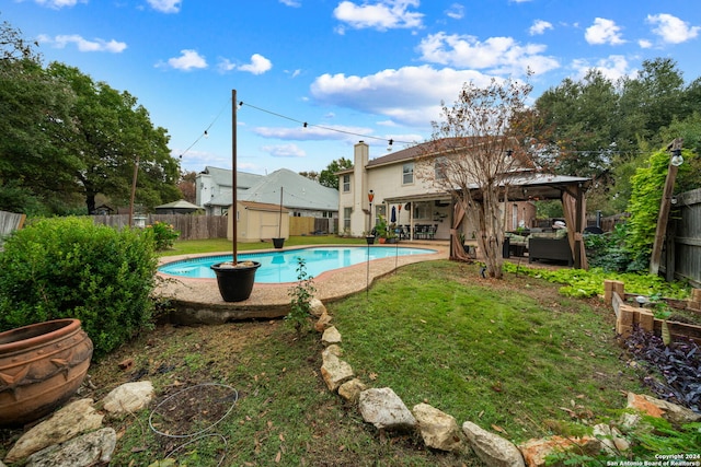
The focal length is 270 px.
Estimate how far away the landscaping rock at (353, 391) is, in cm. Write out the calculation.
Edges: (359, 379), (343, 399)
True size ≈ 20.7 cm
Apparent size = √((359 − 343)² + (399 − 379)²) = 26 px
Distance from the camera = focal length × true size ÷ apparent size = 270 × 20.7 ÷ 26 = 215.0 cm
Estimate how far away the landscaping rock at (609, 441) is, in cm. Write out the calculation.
Edges: (595, 424), (624, 453)
True size ≈ 24.6 cm
Apparent size = √((624 − 595)² + (453 − 424)²) = 41 px
Distance from the camera = focal length × true size ÷ apparent size = 270 × 24.6 ÷ 41 = 162.0 cm
